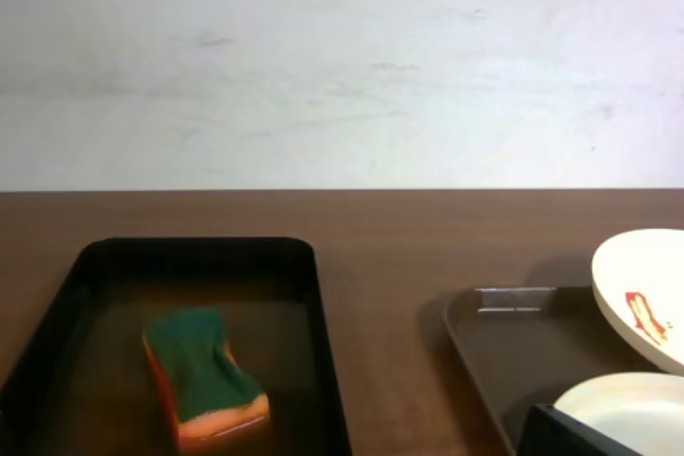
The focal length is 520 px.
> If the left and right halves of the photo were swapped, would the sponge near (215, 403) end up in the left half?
no
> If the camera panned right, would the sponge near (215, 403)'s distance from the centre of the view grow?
yes
